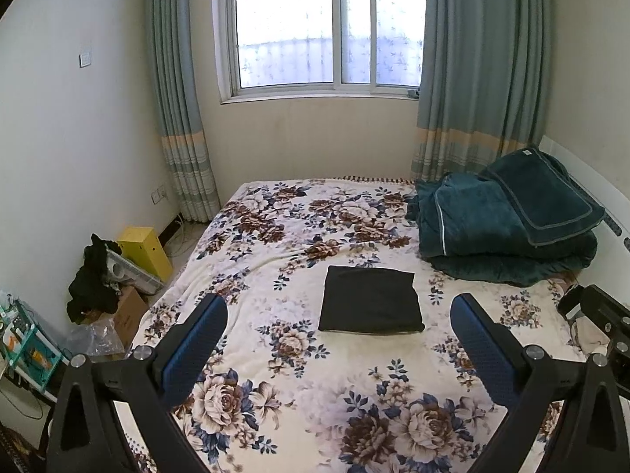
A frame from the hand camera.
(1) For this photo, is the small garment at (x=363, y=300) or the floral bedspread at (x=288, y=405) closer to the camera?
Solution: floral bedspread
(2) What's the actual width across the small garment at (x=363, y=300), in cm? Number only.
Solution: 31.8
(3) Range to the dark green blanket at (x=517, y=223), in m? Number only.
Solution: 0.885
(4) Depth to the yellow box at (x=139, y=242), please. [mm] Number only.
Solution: 1308
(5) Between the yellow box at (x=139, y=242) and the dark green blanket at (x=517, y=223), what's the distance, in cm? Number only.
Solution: 197.1
